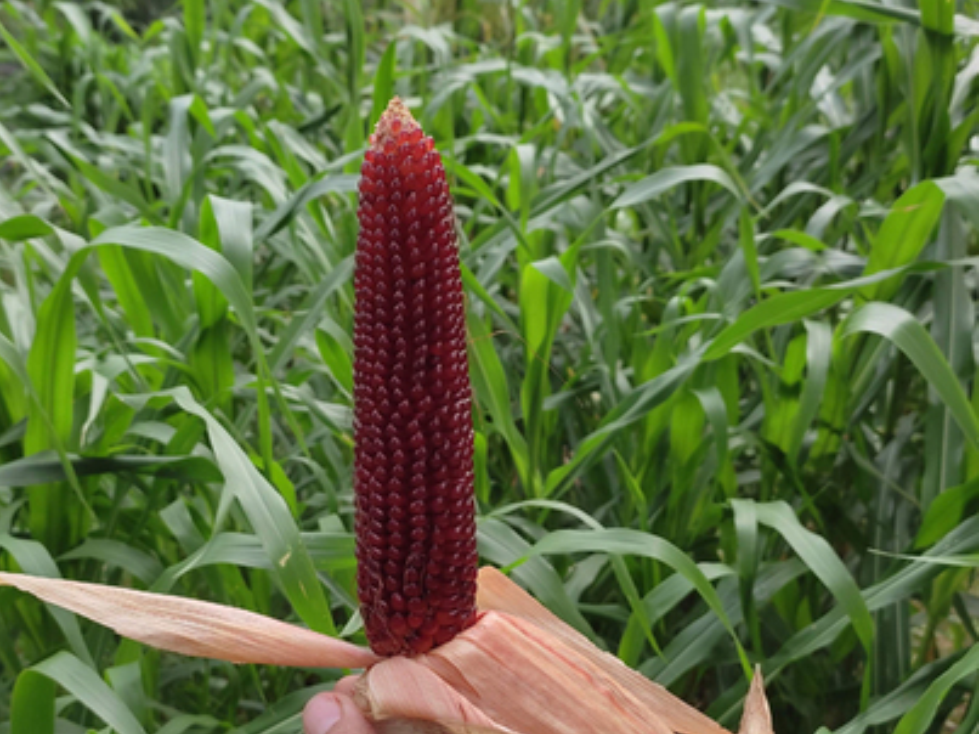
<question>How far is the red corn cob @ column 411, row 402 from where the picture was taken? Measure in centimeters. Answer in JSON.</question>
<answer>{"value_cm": 46.3}</answer>
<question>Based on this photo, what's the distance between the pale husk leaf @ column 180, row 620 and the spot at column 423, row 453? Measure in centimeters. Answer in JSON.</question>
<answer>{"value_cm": 10.3}</answer>
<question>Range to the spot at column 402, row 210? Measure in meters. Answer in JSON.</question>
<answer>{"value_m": 0.459}</answer>
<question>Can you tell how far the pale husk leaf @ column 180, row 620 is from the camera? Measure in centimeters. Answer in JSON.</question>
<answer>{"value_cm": 49.7}</answer>
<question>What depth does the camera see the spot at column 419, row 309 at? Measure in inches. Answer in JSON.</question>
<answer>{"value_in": 18.0}</answer>
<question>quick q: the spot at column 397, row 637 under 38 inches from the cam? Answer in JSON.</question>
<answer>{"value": true}</answer>
